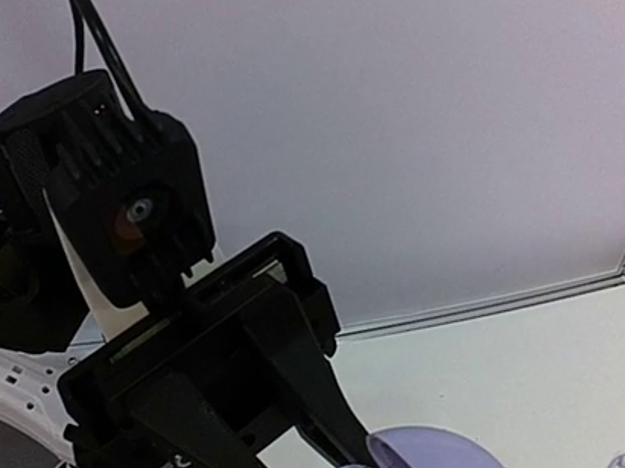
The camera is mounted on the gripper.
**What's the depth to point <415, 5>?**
443 mm

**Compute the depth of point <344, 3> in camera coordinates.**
430 mm

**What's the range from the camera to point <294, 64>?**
457 mm

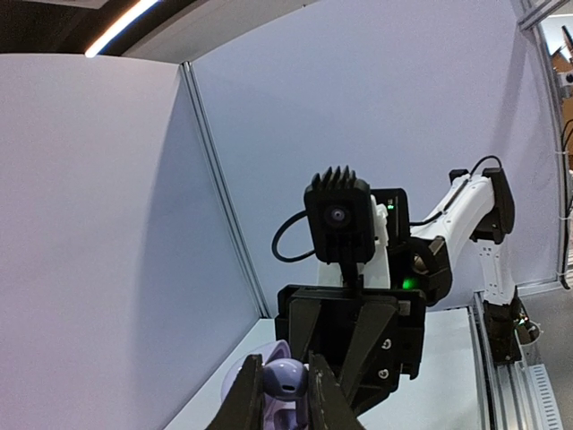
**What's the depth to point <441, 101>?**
680 mm

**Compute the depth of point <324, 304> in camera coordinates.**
182 mm

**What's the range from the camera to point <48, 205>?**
490 mm

